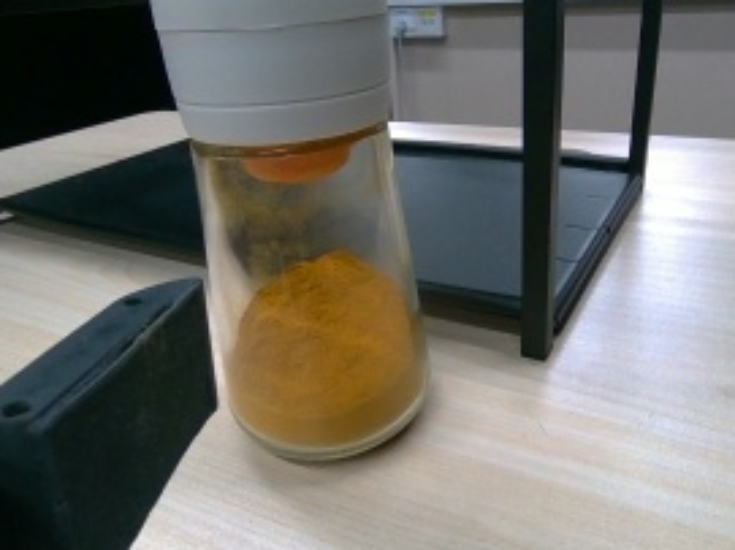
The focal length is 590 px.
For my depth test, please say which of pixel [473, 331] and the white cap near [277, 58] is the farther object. The more distant is pixel [473, 331].
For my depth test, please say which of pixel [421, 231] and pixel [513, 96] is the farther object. The more distant is pixel [513, 96].
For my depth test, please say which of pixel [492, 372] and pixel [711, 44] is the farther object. The more distant is pixel [711, 44].
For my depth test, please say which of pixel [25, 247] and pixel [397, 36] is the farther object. The more distant is pixel [397, 36].
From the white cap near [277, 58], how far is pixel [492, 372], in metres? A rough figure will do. Around 0.14 metres.
